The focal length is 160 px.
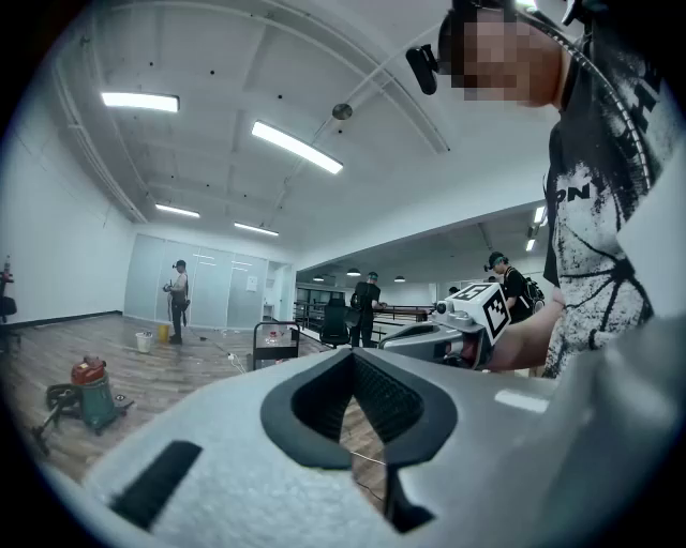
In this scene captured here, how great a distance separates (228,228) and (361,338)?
17.649 ft

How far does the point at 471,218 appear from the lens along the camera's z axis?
1813 millimetres

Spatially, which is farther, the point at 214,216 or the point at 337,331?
the point at 214,216

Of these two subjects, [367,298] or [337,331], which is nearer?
[367,298]

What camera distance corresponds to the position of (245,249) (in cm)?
499.4

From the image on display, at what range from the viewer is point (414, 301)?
4.945 meters

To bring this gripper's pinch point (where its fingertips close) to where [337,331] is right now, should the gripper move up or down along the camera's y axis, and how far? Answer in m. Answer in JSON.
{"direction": "down", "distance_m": 1.192}

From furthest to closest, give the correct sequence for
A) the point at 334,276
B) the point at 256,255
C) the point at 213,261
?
1. the point at 334,276
2. the point at 256,255
3. the point at 213,261

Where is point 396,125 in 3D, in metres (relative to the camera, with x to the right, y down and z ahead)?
(0.764, -2.311, 1.996)

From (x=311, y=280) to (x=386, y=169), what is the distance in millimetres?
4467

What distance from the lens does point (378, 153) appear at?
8.505ft

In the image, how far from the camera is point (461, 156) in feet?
6.026

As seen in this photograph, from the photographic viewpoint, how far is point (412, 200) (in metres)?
2.552

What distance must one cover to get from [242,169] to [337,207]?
261.3 centimetres

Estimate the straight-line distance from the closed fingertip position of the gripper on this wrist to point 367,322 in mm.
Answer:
2745

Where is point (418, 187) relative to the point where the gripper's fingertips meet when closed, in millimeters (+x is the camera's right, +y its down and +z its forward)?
(1192, -1470, 2338)

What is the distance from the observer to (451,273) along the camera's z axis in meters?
4.171

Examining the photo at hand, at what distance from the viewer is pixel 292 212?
16.103 feet

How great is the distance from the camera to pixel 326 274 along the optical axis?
6087 mm

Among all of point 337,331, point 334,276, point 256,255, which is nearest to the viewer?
point 337,331

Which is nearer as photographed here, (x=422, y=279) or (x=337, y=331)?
(x=337, y=331)

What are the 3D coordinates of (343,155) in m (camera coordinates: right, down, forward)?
(-0.084, -2.239, 2.746)

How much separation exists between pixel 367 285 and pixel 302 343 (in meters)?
2.391

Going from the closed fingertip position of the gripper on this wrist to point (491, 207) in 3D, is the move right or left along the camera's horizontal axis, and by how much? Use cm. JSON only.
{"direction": "right", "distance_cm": 180.9}

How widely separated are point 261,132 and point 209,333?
4.719 metres

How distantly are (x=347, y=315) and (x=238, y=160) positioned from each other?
4074 millimetres

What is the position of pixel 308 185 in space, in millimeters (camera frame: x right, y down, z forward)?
(-982, -2119, 3677)
